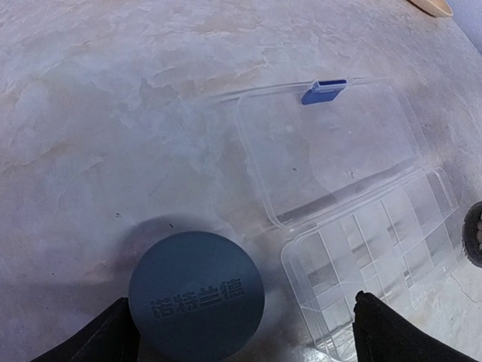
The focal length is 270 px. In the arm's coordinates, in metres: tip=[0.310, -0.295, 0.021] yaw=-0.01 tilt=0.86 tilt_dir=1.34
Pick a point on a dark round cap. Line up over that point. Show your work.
Dark round cap: at (196, 290)
Where the gripper would land: (244, 313)
Offset right in the image ~ -0.018 m
Offset up in the image ~ 0.010 m
Image right, in the arm's axes = (cos(yaw), sin(yaw)) = (cos(-0.01), sin(-0.01)) = (1.000, -0.010)
Image up, in the arm's axes = (-sin(yaw), cos(yaw)) = (0.010, 1.000)
Move = offset right * image right + offset up * image up = -0.018 * (1.000, -0.010) + 0.010 * (0.010, 1.000) = (-0.018, 0.010) m
Goal = tip + move = (0.310, -0.295) + (-0.018, 0.010) = (0.292, -0.285) m
Distance to move = sqrt((-0.018)**2 + 0.010**2) = 0.021 m
Already lined up (within 0.02 m)? 0.021 >= 0.02, so no
